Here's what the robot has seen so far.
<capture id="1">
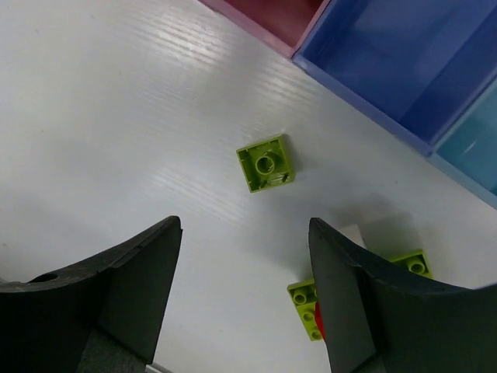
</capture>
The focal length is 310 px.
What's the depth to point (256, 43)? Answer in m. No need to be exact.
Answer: Approx. 0.21 m.
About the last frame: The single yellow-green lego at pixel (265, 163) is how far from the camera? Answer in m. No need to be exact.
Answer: Approx. 0.21 m.
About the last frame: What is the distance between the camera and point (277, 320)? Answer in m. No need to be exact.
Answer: Approx. 0.26 m.
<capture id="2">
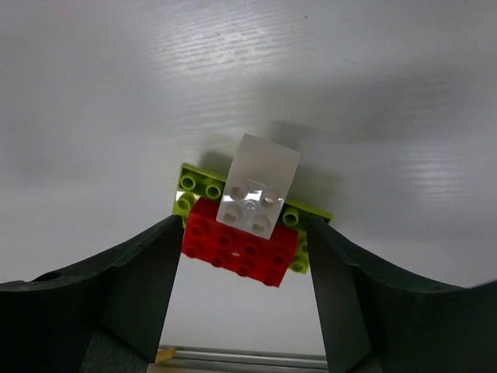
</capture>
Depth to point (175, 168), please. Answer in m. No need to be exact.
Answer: Approx. 0.21 m.
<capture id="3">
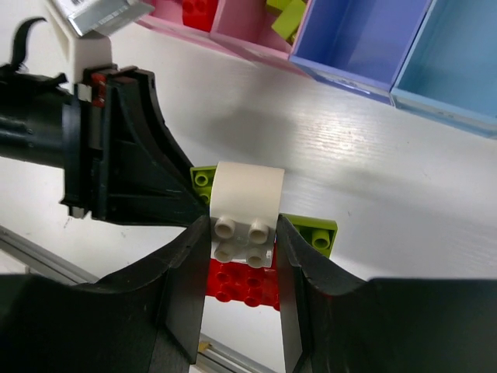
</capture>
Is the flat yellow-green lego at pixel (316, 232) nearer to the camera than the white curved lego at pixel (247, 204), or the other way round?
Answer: The white curved lego.
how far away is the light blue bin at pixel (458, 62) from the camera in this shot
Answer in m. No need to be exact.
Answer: Approx. 0.23 m.
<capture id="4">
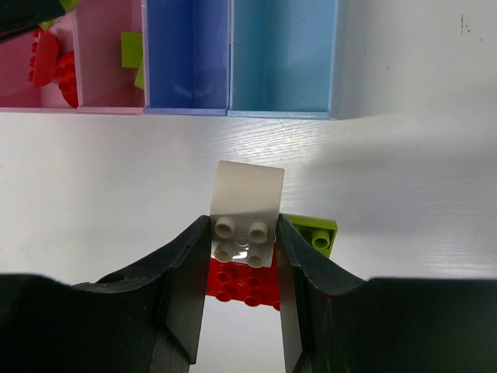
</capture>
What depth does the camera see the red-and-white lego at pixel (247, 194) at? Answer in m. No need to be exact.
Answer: Approx. 0.14 m.
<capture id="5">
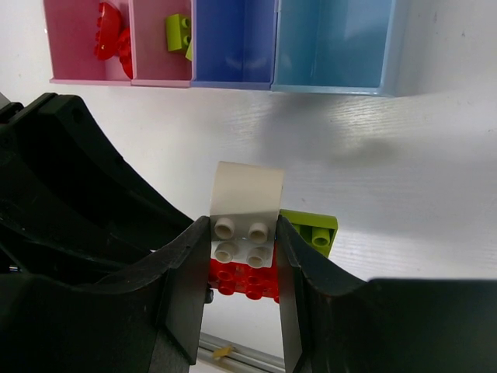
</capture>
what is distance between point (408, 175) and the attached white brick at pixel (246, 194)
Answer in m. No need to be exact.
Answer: Approx. 0.17 m.
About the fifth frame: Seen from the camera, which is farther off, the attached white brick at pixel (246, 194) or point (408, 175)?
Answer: Point (408, 175).
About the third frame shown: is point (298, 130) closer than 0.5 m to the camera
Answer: Yes.
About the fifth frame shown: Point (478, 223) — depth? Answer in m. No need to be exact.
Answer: Approx. 0.23 m.
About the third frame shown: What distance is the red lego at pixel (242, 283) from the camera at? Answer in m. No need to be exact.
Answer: Approx. 0.16 m.
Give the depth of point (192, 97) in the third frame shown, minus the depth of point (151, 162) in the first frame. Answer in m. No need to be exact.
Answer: 0.10 m.
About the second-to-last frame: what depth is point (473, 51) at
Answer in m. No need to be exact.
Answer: Approx. 0.23 m.
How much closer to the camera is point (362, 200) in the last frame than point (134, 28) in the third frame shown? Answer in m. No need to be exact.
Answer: 0.11 m.
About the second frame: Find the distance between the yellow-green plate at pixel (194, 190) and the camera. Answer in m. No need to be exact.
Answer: Approx. 0.19 m.
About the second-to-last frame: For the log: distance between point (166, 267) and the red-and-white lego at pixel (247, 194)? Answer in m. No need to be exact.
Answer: Approx. 0.06 m.
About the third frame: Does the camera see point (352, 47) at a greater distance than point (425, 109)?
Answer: Yes.
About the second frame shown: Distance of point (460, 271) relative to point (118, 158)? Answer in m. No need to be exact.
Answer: Approx. 0.25 m.
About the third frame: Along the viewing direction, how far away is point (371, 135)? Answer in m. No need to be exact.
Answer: Approx. 0.27 m.
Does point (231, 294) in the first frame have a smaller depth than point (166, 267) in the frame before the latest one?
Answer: No.
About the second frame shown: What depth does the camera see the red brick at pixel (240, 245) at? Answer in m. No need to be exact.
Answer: Approx. 0.17 m.
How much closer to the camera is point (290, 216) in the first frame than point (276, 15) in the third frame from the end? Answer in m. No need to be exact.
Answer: 0.04 m.
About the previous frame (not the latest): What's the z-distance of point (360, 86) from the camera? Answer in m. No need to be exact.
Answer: Approx. 0.26 m.
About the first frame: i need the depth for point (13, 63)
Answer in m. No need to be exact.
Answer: Approx. 0.25 m.
